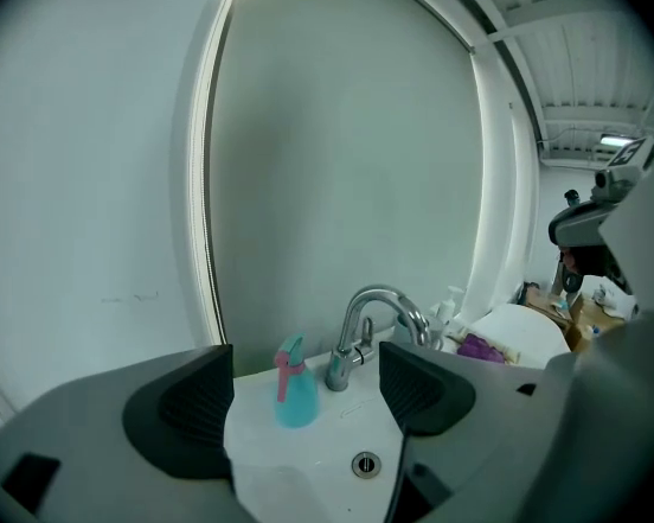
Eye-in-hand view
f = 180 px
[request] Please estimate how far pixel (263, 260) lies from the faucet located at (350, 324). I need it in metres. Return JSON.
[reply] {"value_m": 0.260}
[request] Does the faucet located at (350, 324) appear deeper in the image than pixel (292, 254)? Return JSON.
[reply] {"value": false}
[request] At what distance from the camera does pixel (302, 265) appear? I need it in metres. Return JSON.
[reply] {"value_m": 0.476}
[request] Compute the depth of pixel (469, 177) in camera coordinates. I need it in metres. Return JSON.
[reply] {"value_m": 0.814}
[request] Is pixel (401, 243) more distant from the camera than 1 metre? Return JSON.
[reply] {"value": false}
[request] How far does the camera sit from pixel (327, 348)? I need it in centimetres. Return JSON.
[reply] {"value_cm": 59.9}
